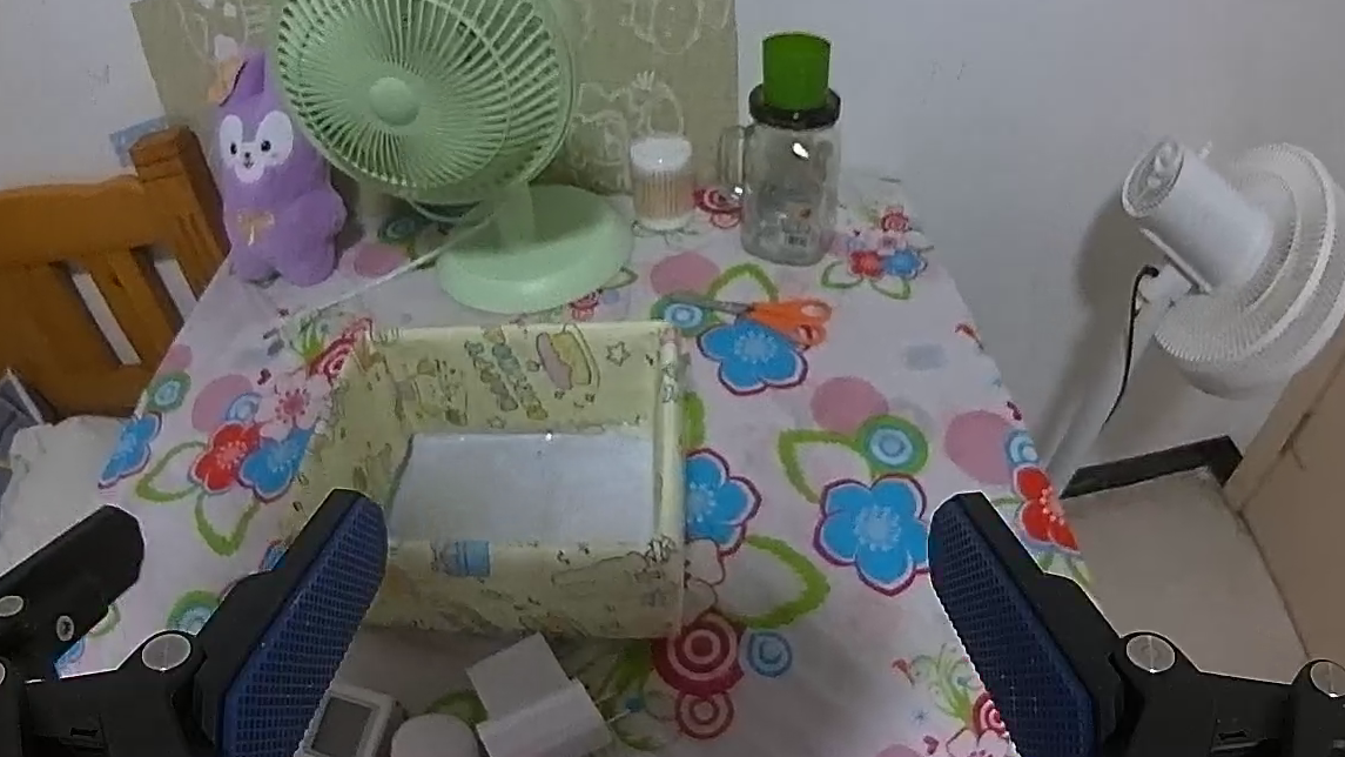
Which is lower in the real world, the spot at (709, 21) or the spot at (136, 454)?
the spot at (136, 454)
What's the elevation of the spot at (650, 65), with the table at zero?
12.9 cm
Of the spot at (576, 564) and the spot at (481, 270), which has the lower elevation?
the spot at (481, 270)
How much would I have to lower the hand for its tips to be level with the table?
26.2 cm
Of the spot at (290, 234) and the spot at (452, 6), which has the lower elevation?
the spot at (290, 234)
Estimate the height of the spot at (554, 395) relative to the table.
4.9 cm
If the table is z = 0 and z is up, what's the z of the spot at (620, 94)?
10.1 cm
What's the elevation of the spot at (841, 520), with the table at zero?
0.0 cm
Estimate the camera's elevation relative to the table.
37.3 cm
